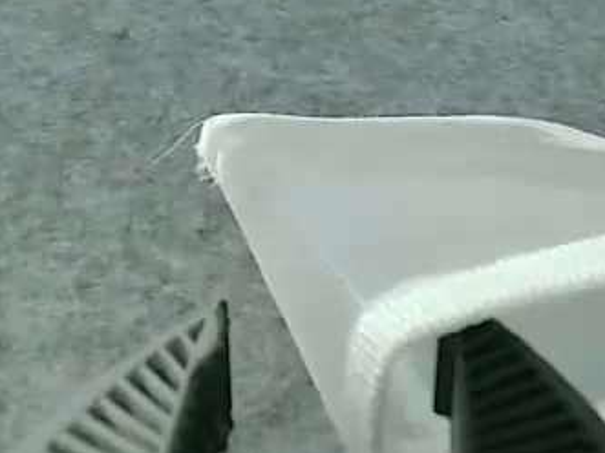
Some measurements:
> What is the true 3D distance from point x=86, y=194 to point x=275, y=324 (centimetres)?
approx 9.1 centimeters
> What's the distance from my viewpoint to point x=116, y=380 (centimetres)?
Around 10.8 centimeters.
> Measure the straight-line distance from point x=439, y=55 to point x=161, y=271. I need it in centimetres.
Roughly 17.5 centimeters in a straight line.
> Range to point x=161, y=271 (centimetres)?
The camera is 28.7 centimeters from point x=161, y=271.
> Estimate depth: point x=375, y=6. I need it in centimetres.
Close to 40.3 centimeters.
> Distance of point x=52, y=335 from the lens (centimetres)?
About 27.1 centimeters from the camera.
